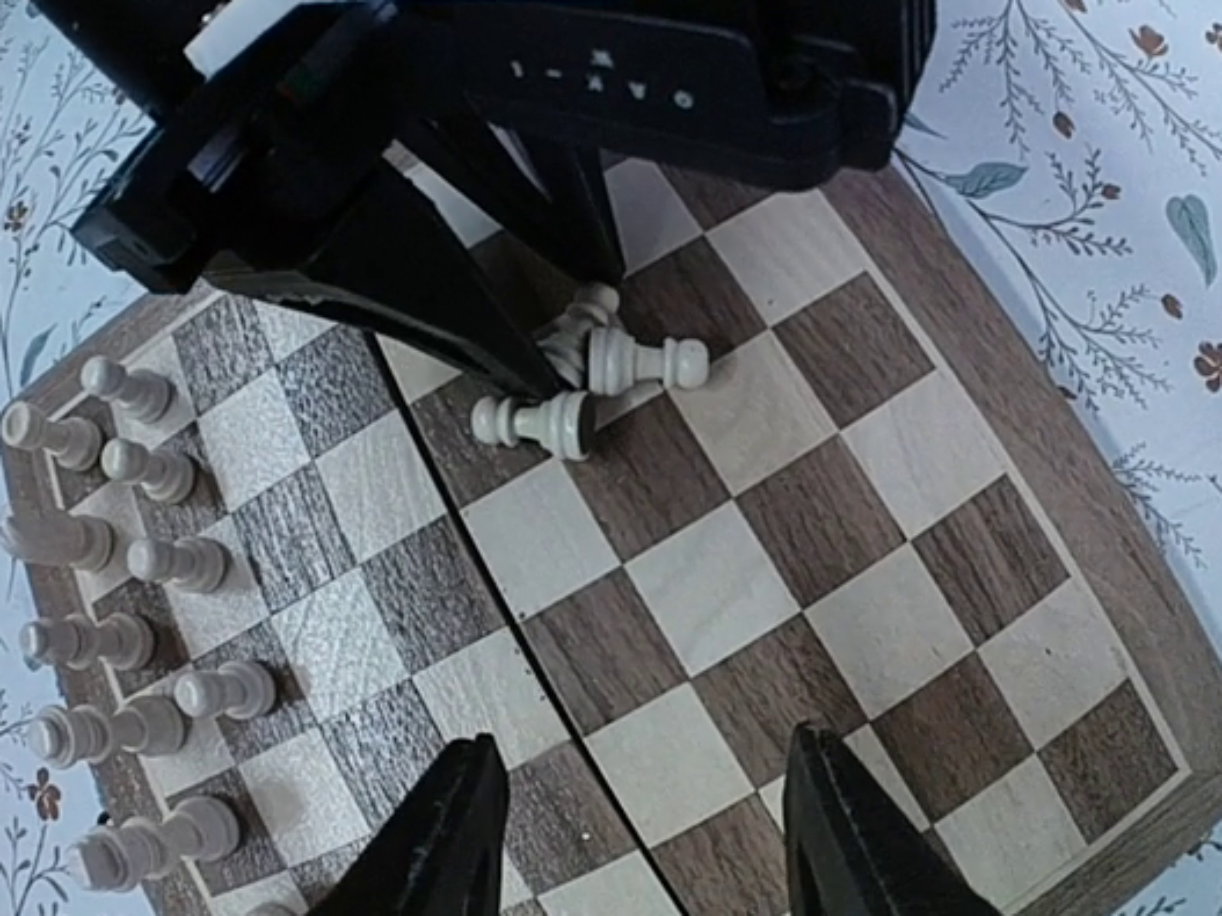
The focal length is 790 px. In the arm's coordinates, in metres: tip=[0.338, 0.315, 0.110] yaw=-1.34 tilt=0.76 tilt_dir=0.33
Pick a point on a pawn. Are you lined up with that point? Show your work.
Pawn: at (165, 474)
Going straight down, the gripper lands at: (673, 705)
Gap right in the image ~ -0.134 m
Gap up in the image ~ 0.054 m
Image right, in the arm's axes = (cos(yaw), sin(yaw)) = (cos(-1.34), sin(-1.34)) = (0.229, -0.973)
Image up, in the arm's axes = (-sin(yaw), cos(yaw)) = (0.973, 0.229)
Move = gap right * image right + gap up * image up = -0.134 * (0.229, -0.973) + 0.054 * (0.973, 0.229) = (0.022, 0.143) m
New position = tip + move = (0.338, 0.315) + (0.022, 0.143) = (0.360, 0.458) m
Distance to move = sqrt(0.022**2 + 0.143**2) = 0.145 m
Lined up (within 0.02 m)? 0.145 >= 0.02, so no
